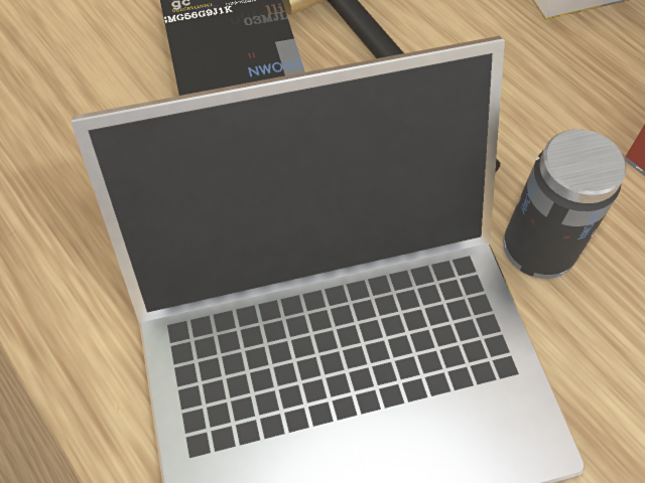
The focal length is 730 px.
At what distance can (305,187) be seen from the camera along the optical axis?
0.561m

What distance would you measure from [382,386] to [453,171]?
18.0 cm

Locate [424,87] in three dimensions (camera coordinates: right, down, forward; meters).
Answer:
(0.074, -0.112, 0.534)

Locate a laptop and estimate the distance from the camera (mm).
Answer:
(328, 278), 623 mm

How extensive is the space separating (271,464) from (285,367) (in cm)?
7.6

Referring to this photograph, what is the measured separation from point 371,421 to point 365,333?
0.237 ft

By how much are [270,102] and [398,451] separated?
0.274 m

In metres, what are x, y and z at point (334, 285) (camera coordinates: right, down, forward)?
(0.010, 0.037, 0.621)

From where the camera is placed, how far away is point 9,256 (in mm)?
646

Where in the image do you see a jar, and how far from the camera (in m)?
(563,202), 0.541 m

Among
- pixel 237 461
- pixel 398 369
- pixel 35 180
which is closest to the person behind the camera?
pixel 237 461

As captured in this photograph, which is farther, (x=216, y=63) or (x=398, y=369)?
(x=216, y=63)

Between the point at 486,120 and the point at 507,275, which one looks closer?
the point at 486,120

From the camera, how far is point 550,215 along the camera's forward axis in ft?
1.830

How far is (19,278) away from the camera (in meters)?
0.635

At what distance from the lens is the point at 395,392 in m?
0.573

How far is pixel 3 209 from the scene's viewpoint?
2.201 feet

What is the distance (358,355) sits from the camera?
588mm

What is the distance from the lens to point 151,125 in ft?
1.642
